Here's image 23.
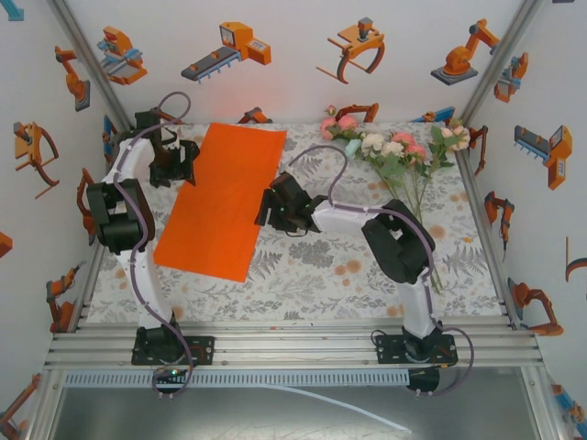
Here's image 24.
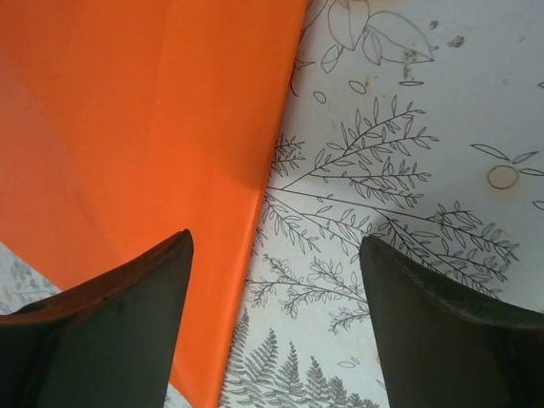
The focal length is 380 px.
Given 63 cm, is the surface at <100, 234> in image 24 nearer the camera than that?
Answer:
yep
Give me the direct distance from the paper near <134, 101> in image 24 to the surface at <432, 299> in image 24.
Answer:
18.0 cm
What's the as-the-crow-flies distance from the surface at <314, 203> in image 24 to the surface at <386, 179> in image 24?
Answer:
Roughly 3.4 cm.
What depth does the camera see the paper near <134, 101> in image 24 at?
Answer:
About 20.2 cm from the camera.
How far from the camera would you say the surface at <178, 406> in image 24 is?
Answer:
The surface at <178, 406> in image 24 sits about 28.2 cm away.
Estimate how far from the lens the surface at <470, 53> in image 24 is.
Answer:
It's roughly 11.1 cm from the lens.
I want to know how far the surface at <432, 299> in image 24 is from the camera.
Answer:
Roughly 8.3 cm.
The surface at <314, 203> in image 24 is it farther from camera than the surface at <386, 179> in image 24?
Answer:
yep
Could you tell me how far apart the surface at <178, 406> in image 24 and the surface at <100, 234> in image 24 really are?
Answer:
Roughly 14.0 cm.
